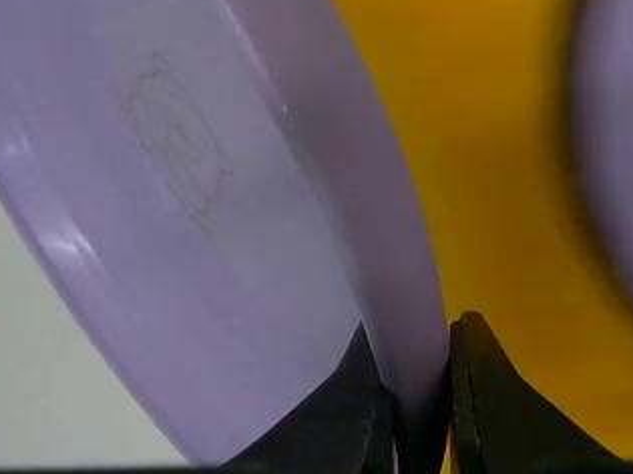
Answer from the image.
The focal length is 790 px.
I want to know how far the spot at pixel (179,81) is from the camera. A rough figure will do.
173 mm.

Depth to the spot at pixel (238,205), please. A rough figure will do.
183 mm.

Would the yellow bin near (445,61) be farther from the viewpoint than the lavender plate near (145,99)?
Yep.

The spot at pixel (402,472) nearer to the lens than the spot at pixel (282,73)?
Nope.

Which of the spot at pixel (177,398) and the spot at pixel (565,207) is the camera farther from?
The spot at pixel (565,207).

